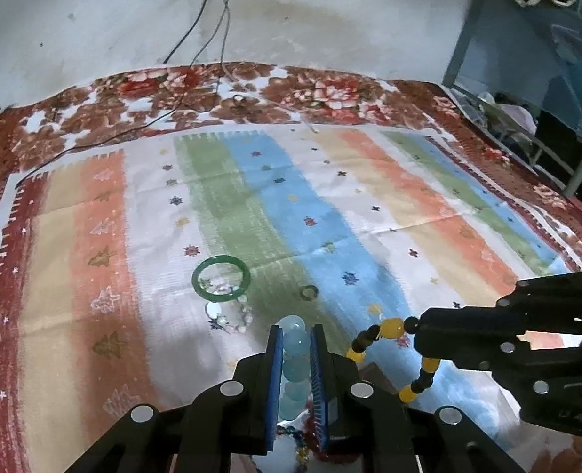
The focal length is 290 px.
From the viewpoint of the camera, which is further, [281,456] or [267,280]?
[267,280]

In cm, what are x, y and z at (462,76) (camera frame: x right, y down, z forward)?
(93.4, -91.9, 121.6)

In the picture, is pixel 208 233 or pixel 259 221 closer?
pixel 208 233

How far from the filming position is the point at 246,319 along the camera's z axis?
0.320m

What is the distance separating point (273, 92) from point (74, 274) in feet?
2.621

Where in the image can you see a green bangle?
(221, 278)

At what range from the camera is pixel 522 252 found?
1.767 ft

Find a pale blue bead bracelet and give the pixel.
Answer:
(293, 368)

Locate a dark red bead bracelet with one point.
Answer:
(340, 458)

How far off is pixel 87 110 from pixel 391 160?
874mm

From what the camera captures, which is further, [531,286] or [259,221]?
[259,221]

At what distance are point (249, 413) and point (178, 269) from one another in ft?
1.037

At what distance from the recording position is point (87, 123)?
23.52 inches

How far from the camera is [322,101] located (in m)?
0.913

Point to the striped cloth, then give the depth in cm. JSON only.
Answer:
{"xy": [385, 217], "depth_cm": 51.6}

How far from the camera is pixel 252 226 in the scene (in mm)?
439

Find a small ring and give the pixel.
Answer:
(309, 292)

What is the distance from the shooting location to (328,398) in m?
0.072

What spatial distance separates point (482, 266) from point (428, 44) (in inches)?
48.33

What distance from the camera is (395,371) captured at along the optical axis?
0.296 meters

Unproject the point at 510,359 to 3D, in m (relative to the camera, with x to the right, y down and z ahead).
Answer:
(0.094, 0.050, 0.088)

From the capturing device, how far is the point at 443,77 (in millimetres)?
1253

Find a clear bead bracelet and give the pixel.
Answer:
[230,316]
